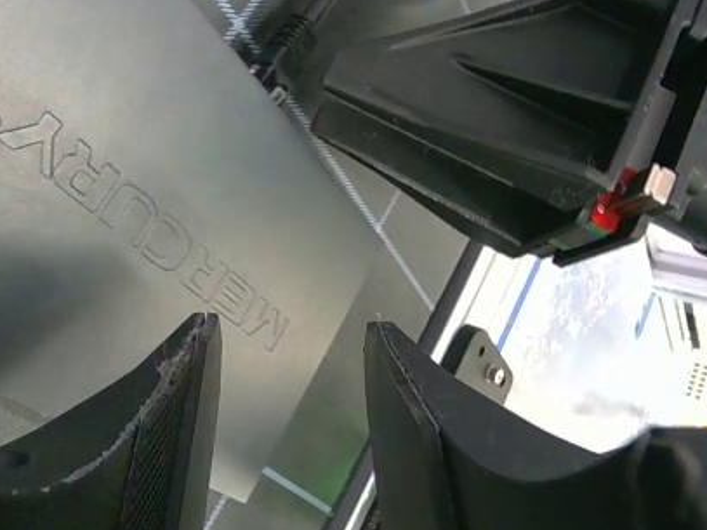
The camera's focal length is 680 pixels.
Camera-to-point at column 224, row 218 range? A rough figure will do. Answer in a sentence.

The camera sees the point at column 224, row 218 at a depth of 182 mm.

Can you tell if the point at column 515, row 437 is closer to the camera than the point at column 59, row 294? (Y/N)

Y

Between the point at column 290, row 266 and the point at column 181, row 179, which is further from where the shot was taken? Answer in a sentence.

Out of the point at column 181, row 179 and the point at column 290, row 266, the one further from the camera is the point at column 290, row 266.

Any idea how far the point at column 181, row 179 is from the point at column 501, row 44? A rough figure will do. Answer in a sentence.

The point at column 181, row 179 and the point at column 501, row 44 sit about 97 mm from each other.

Distance, the point at column 224, row 218 to the point at column 290, row 266? A rough figure will do. Answer in a sentence.

The straight-line distance between the point at column 224, row 218 and the point at column 290, row 266 is 33 mm.

In the actual world, the point at column 59, row 294 is how far from the point at column 516, row 265? A rough figure will do. Answer in a sentence.

The direct distance between the point at column 59, row 294 and the point at column 516, row 265 works out to 292 mm.

Give me the range from the camera to the point at column 516, row 265. A rough figure will do. Answer in a sentence.

Looking through the camera, the point at column 516, row 265 is about 394 mm away.

What's the z-distance of the point at column 501, row 44 from the camera? A rough figure will do. Answer in a sentence.

The estimated depth of the point at column 501, row 44 from the camera is 193 mm.

